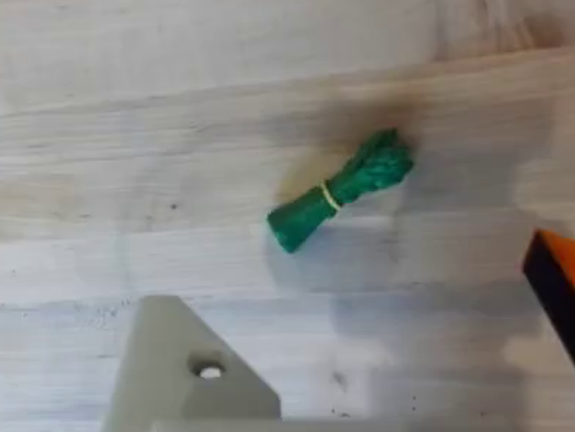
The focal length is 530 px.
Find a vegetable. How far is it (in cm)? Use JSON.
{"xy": [341, 192], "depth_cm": 32.2}
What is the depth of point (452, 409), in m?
0.343
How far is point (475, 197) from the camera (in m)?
0.325
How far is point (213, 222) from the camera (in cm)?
35.9
